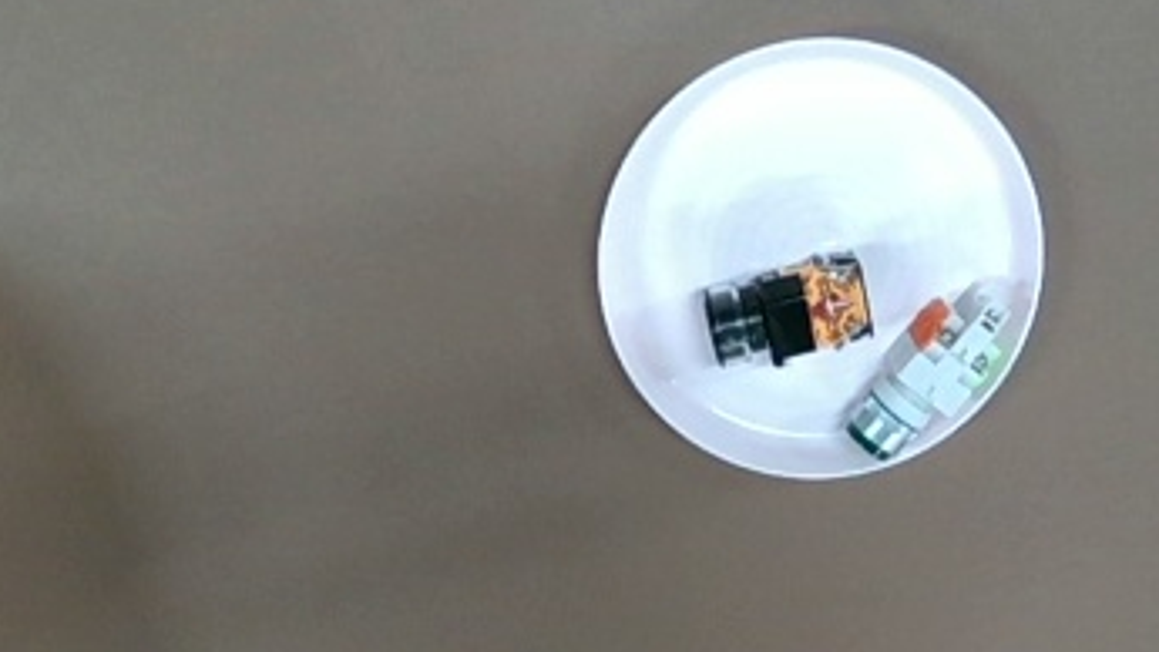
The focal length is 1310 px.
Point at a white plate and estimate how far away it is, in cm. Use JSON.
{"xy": [814, 142], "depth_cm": 53.8}
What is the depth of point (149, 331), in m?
0.58
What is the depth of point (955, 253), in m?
0.55
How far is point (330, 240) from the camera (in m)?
0.56
